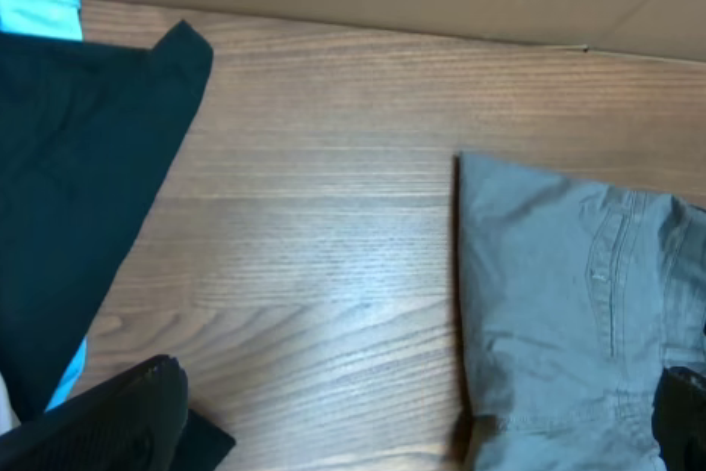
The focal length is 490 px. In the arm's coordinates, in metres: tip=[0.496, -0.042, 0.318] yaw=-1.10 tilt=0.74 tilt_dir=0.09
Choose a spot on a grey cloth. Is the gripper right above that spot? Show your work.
Grey cloth: pixel (597, 261)
Going straight down, the gripper lands at: (291, 335)
Offset right in the picture ≈ 0.268 m
Offset up in the picture ≈ 0.068 m
Picture right, in the arm's axes = (cos(yaw), sin(yaw)) = (cos(-1.10), sin(-1.10)) = (0.454, -0.891)
Picture up, in the arm's axes = (-sin(yaw), cos(yaw)) = (0.891, 0.454)
Move = offset right * picture right + offset up * picture up = 0.268 * (0.454, -0.891) + 0.068 * (0.891, 0.454) = (0.182, -0.208) m
Goal = tip + move = (0.496, -0.042) + (0.182, -0.208) = (0.678, -0.250) m
Length of the move = sqrt(0.182^2 + (-0.208)^2) = 0.276 m
Lined up (within 0.02 m)? 0.276 >= 0.02, so no
